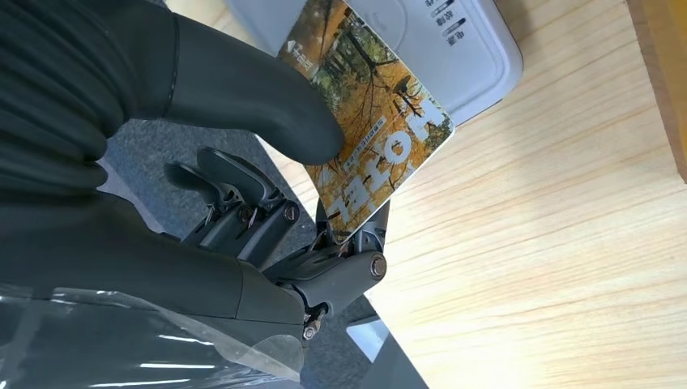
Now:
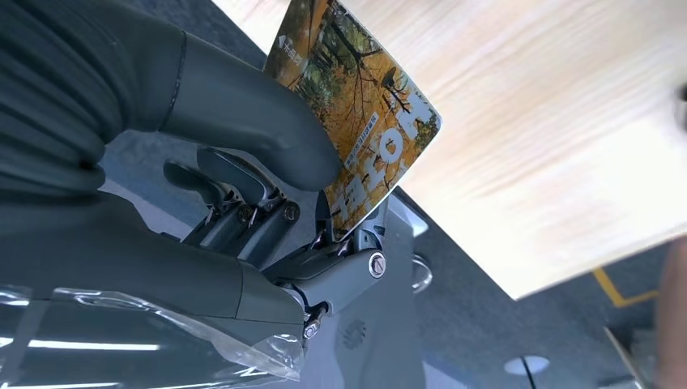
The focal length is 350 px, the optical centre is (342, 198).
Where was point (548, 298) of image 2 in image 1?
out of view
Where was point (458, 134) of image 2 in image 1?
[537, 364]
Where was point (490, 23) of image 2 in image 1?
[628, 254]
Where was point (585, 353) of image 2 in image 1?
out of view
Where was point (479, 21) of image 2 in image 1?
[611, 247]
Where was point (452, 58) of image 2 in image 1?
[556, 278]
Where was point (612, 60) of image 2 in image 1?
out of view
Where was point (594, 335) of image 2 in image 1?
out of view
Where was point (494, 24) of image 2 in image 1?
[634, 257]
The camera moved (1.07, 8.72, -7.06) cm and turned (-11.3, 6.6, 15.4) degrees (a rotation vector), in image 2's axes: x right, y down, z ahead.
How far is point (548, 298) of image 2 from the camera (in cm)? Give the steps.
Match in image 1: out of view, so can't triangulate
Depth ≈ 197.2 cm
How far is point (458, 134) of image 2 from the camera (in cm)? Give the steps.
Match in image 1: (537, 364)
Lens distortion: small
Without the rotation = (537, 364) rotated by (11.3, -6.6, -15.4) degrees = (502, 235)
Parallax in y = 235 − 134 = 101 px
Pixels from centre = 235 − 198 = 37 px
Depth = (focal length × move down − pixels from centre × move ahead) ÷ parallax = (350 × 8.72 − 37 × (-7.06)) ÷ 101 = (3052 − (-261.22)) ÷ 101 = 3313.22 ÷ 101 = 32.8 cm
